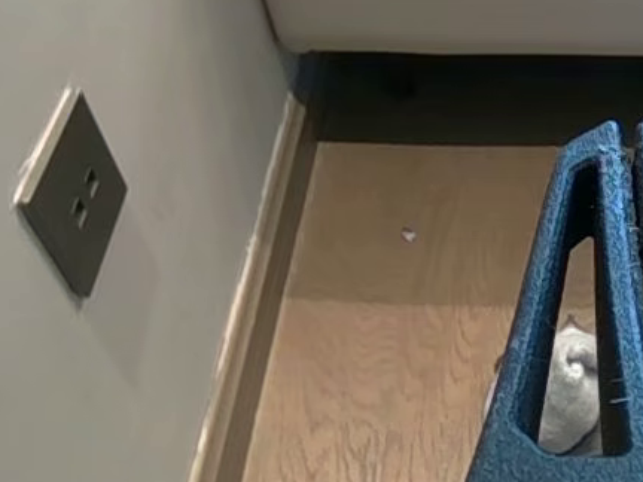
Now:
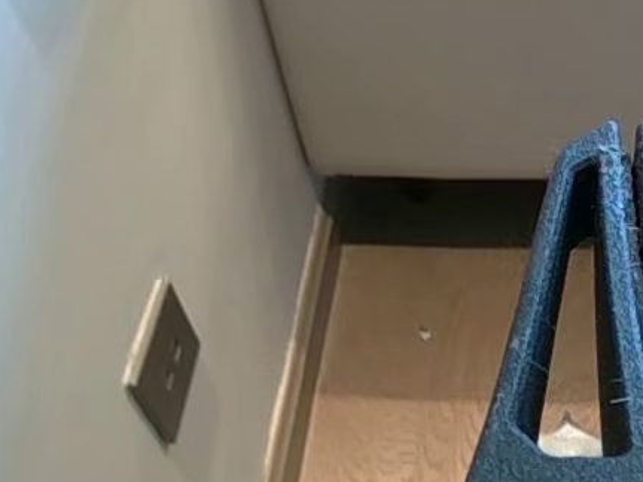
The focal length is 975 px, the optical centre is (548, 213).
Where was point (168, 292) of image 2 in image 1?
[80, 105]
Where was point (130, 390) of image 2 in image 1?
[22, 211]
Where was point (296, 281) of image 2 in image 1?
[261, 168]
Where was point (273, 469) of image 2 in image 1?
[228, 371]
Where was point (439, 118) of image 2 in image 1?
out of view
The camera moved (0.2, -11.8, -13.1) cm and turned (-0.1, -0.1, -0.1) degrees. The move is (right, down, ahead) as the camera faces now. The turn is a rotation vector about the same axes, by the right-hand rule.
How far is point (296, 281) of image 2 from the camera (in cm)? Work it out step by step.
In image 1: (261, 168)
Lens distortion: small
Without the rotation = (261, 168) rotated by (0.1, 0.1, 0.1) degrees = (263, 166)
Parallax in y = 166 - 281 = -115 px
Pixels from centre = 166 - 213 = -47 px
Depth = (focal length × move down - pixels from centre × move ahead) / parallax = (975 × (-11.8) - (-47) × (-13.1)) / (-115) = (-11505 - 615.7) / (-115) = -12120.7 / (-115) = 105.4 cm
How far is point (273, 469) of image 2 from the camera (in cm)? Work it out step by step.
In image 1: (228, 371)
Lens distortion: small
Without the rotation = (228, 371) rotated by (0.1, 0.1, 0.1) degrees = (230, 369)
Parallax in y = 369 - 469 = -100 px
Pixels from centre = 369 - 213 = 156 px
Depth = (focal length × move down - pixels from centre × move ahead) / parallax = (975 × (-11.8) - 156 × (-13.1)) / (-100) = (-11505 - (-2043.6)) / (-100) = -9461.4 / (-100) = 94.6 cm
